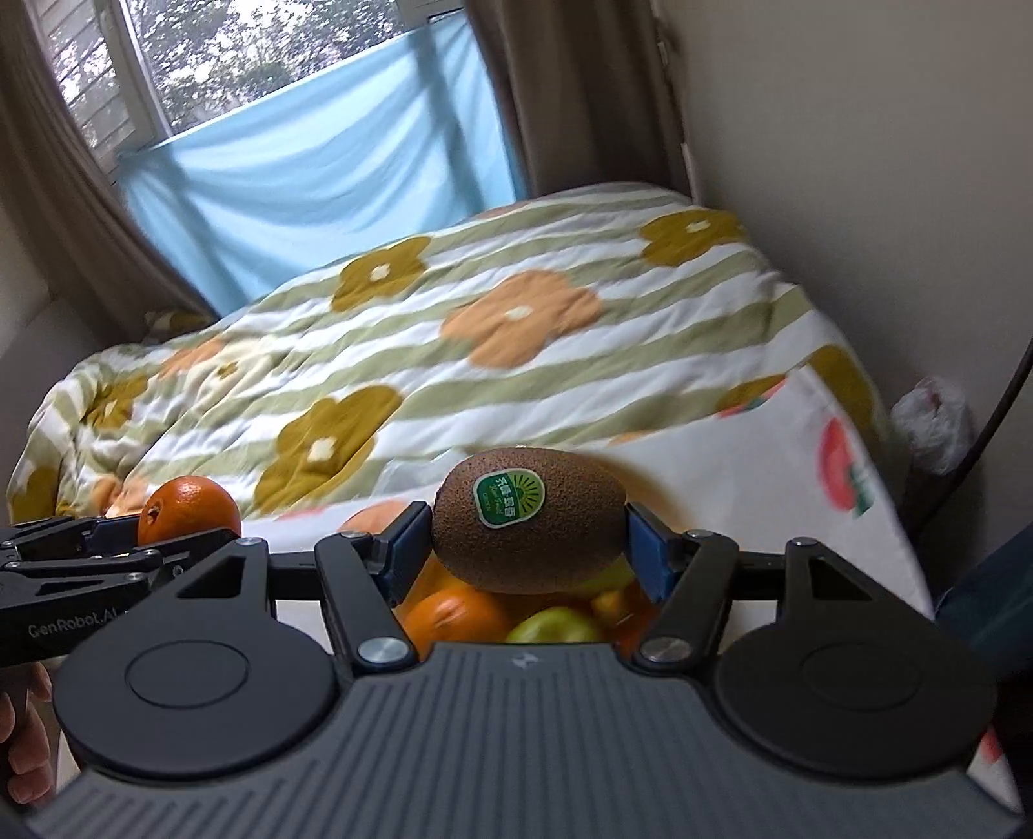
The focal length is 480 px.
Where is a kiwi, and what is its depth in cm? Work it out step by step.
Location: (521, 519)
Edges: (432, 520), (624, 520)
Span in pixels = 624 − 432 = 192 px
Real span ≈ 5.2 cm
Depth = focal length × real span ÷ span in pixels = 480 × 5.2 ÷ 192 = 13.0 cm
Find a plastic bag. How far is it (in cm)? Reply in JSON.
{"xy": [930, 415], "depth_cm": 55.0}
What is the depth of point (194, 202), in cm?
124.4
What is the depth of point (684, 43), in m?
0.93
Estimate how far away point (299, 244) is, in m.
1.43
